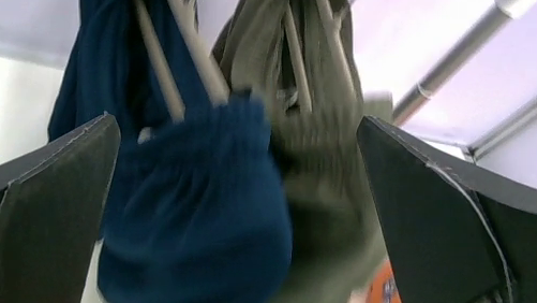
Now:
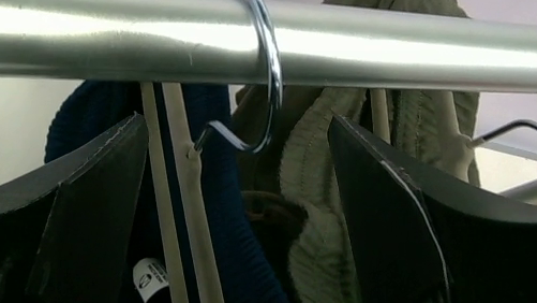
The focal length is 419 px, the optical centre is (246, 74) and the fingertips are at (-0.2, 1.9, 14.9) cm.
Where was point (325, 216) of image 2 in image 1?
[263, 93]
